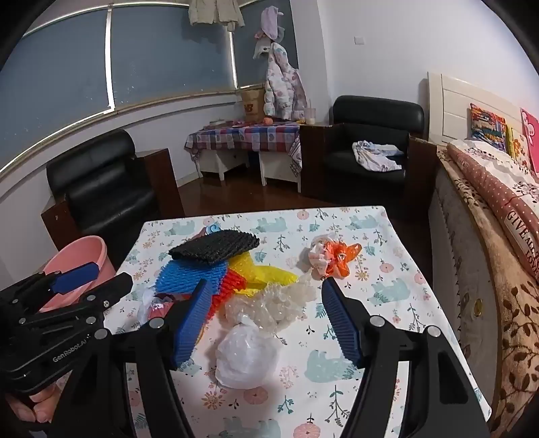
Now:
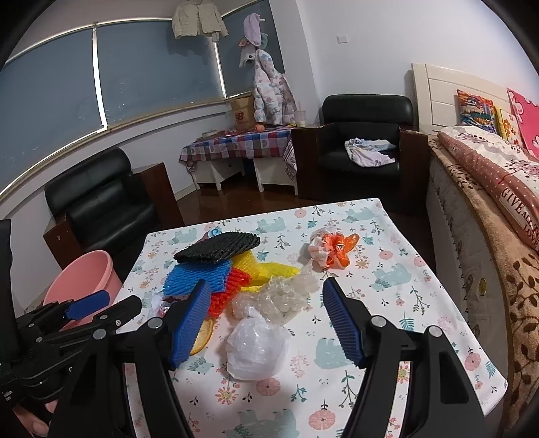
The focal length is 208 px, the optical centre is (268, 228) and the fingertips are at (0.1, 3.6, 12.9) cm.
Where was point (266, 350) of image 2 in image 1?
[256, 362]
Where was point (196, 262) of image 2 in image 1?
[191, 261]
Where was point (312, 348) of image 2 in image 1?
[303, 360]
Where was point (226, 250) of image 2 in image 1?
[223, 251]
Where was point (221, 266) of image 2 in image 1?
[217, 267]
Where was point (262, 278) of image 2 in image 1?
[259, 282]
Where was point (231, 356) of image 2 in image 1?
[220, 363]
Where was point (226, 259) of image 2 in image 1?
[222, 260]
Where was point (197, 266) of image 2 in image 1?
[192, 264]
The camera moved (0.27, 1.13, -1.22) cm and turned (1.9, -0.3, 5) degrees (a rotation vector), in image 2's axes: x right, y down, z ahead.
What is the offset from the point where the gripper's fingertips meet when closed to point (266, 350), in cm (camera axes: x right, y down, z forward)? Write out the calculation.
Match in image 1: (256, 362)
Lens distortion: too large to triangulate
Depth by eye: about 14.7 cm
Right of the camera: about -0.2 cm
Down from the camera: about 9.8 cm
From the fingertips = (right, down, depth) - fingertips = (-0.2, 9.8, 14.7) - (0.1, 3.6, 12.9) = (-0.3, 6.2, 1.8) cm
Would closing now pinch that exact spot? no
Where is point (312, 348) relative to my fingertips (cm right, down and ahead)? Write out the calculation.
Match in image 1: (303, 360)
Lens distortion: too large to triangulate
Depth by eye: about 18.5 cm
Right of the camera: about 4.5 cm
Down from the camera: about 12.3 cm
From the fingertips = (right, down, depth) - fingertips = (4.5, 12.3, 18.5) - (0.1, 3.6, 12.9) = (4.4, 8.7, 5.6) cm
Would closing now pinch that exact spot? no
